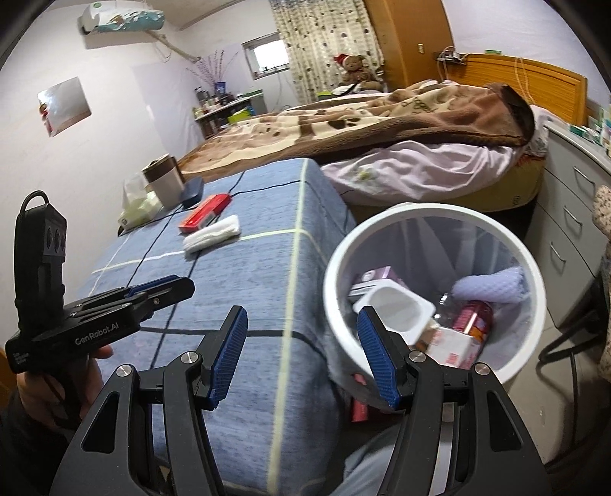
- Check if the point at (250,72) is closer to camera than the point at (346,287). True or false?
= false
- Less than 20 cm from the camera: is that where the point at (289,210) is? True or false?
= false
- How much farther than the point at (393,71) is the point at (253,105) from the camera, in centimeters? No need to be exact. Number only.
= 52
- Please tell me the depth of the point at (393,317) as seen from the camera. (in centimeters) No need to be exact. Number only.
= 19
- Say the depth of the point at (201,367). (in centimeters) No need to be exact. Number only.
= 7
